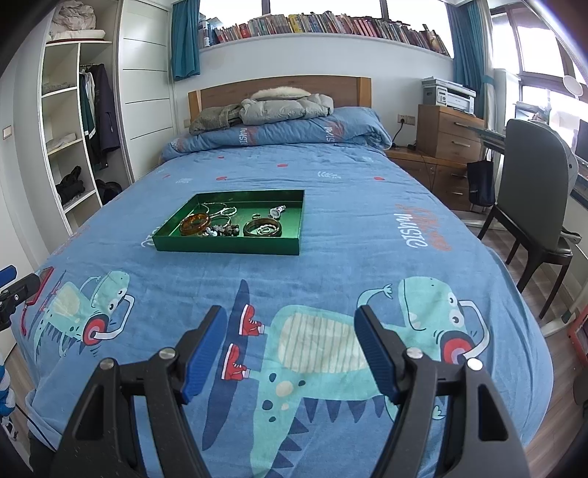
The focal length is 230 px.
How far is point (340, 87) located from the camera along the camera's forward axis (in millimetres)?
1436

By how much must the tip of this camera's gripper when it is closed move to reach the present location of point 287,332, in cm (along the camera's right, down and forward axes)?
(-0.5, 6.8, 13.4)

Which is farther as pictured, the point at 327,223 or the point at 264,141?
the point at 264,141

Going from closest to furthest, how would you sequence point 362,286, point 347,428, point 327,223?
point 347,428 → point 362,286 → point 327,223

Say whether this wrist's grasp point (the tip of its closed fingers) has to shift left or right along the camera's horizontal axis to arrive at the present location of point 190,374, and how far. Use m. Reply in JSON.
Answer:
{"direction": "left", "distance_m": 0.037}

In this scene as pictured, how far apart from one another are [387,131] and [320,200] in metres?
1.588

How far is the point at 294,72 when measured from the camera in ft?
4.711

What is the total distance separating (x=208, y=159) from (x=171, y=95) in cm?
123.9

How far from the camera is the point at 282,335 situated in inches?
10.26

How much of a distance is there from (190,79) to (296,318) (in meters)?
2.211

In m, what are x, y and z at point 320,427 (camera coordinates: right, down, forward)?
(0.028, 0.176, 0.167)

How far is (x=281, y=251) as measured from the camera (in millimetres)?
379

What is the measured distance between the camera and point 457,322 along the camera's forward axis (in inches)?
9.28

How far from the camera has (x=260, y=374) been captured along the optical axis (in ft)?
0.721

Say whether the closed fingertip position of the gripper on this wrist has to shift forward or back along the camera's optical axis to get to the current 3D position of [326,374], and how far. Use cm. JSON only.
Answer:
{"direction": "forward", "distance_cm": 8.6}

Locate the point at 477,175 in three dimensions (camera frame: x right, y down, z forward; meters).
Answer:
(1.354, -0.523, 1.160)

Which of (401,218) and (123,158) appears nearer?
(401,218)

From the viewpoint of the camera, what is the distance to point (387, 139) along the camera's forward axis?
125.9cm

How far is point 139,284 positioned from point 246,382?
272mm

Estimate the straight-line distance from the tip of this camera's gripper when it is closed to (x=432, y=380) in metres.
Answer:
0.088

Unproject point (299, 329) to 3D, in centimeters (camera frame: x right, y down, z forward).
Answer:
(1.1, 10.2, 26.7)

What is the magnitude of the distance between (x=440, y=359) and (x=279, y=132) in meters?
1.388

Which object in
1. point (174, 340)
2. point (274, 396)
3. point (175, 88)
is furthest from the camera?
point (175, 88)

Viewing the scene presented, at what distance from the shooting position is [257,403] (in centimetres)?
19.1

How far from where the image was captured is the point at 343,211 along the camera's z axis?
0.512 metres

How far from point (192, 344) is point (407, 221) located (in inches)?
19.61

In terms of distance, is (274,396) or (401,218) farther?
(401,218)
